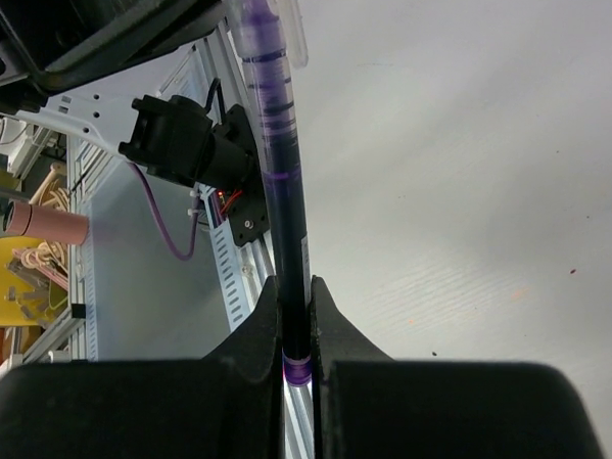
What's the as-the-crow-flies distance from the spot at pixel (544, 254) to the spot at pixel (404, 312)?
1: 7.0 cm
2: 11.6 cm
3: 4.3 cm
Answer: 2: 11.6 cm
Which would the camera see as farther away: the spot at pixel (404, 312) or the spot at pixel (536, 295)?
1: the spot at pixel (536, 295)
2: the spot at pixel (404, 312)
Answer: 2: the spot at pixel (404, 312)
Work out how far the spot at pixel (536, 295) is from the spot at pixel (478, 311).
1: 7.0 cm
2: 4.2 cm
3: 11.8 cm
4: 19.9 cm
Answer: 2: 4.2 cm
How far away does the spot at pixel (44, 367) sit from the point where this was shot?
1: 2.2 cm
2: 0.9 cm
3: 1.4 cm
4: 3.5 cm
Answer: 4: 3.5 cm
Tell me if the spot at pixel (478, 311) is beyond 60 cm from the camera.
1: Yes
2: No
Answer: 2: No
In this picture, how far from the camera is the spot at pixel (606, 43)?
1: 28.1 cm
2: 19.2 cm
Answer: 1: 28.1 cm
